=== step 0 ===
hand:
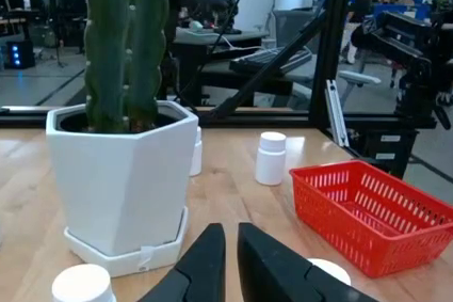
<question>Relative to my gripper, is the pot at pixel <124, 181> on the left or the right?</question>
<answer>Left.</answer>
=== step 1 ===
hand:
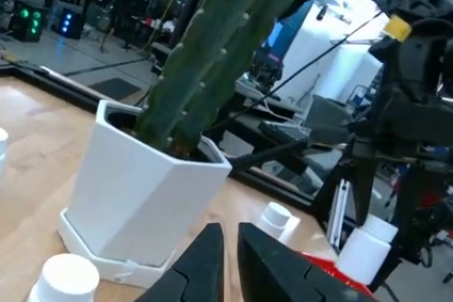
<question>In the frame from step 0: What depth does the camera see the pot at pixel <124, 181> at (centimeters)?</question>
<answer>~27.8 centimeters.</answer>
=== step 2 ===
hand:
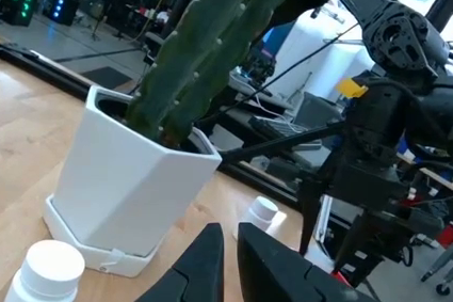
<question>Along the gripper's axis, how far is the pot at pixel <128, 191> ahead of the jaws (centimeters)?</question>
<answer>~16.5 centimeters.</answer>
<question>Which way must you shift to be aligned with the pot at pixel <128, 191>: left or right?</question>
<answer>Left.</answer>
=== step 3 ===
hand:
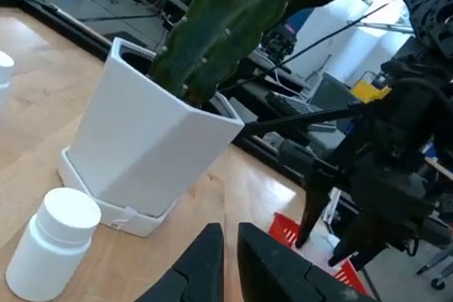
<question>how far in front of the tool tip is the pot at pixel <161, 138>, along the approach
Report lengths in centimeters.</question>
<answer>~16.8 centimeters.</answer>
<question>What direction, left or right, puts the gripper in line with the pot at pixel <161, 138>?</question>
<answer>Left.</answer>
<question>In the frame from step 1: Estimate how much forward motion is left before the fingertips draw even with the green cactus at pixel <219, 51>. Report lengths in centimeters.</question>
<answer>~20.4 centimeters.</answer>
